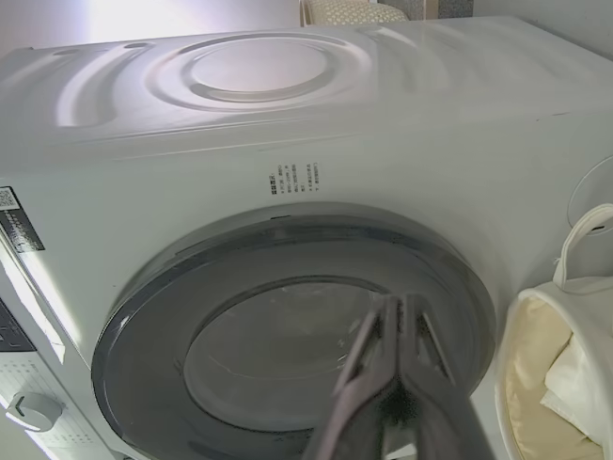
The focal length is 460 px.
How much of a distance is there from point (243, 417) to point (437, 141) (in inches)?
18.52

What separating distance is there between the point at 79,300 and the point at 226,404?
24.2cm

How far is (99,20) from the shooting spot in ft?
3.962

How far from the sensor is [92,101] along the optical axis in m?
0.571

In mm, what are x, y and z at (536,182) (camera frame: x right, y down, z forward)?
(245, -52, 467)

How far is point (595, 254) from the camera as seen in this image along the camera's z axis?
0.501 m

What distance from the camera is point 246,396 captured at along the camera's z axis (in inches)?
26.24

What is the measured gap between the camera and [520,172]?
0.462 metres

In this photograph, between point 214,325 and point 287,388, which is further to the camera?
point 287,388

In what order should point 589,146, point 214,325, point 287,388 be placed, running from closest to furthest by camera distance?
point 589,146
point 214,325
point 287,388

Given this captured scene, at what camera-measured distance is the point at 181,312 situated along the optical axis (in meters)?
0.512

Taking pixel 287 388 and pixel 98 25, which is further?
pixel 98 25

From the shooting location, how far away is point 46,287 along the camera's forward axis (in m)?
0.506

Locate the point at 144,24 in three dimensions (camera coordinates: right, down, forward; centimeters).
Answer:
(-38.7, -49.7, 123.2)

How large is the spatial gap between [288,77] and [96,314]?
1.133ft

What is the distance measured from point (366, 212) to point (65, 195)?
0.888 feet

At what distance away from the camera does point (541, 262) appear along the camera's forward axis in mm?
529

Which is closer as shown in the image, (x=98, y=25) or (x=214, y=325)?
(x=214, y=325)

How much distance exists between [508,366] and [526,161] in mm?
259

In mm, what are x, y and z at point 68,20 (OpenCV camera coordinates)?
(-545, -487, 1203)

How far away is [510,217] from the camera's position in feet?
1.610

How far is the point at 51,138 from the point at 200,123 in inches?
5.34

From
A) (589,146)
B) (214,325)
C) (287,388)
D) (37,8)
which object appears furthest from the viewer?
(37,8)
